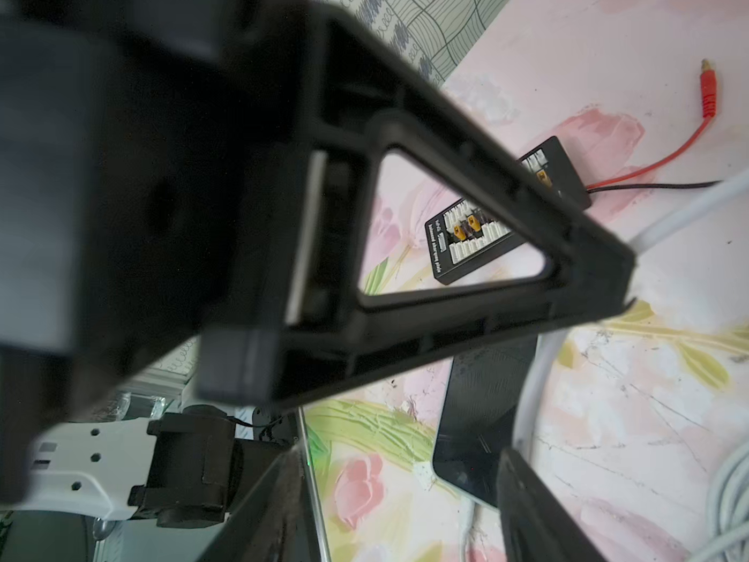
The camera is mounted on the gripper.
the phone at (486,440) side-to-side offset from the gripper axis: right: 7 cm
the phone at (486,440) along-axis offset from the jaw tips: 12 cm
